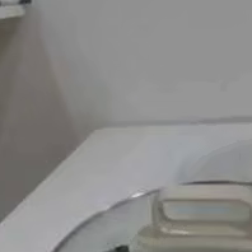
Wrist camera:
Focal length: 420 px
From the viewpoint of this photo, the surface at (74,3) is 0.709 m away.
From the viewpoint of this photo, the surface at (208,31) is 0.655 m away.
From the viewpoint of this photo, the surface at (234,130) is 0.637 m away.
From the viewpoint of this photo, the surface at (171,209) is 0.343 m away.
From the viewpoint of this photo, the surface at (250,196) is 0.316 m away.
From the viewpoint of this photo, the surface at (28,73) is 0.777 m away.
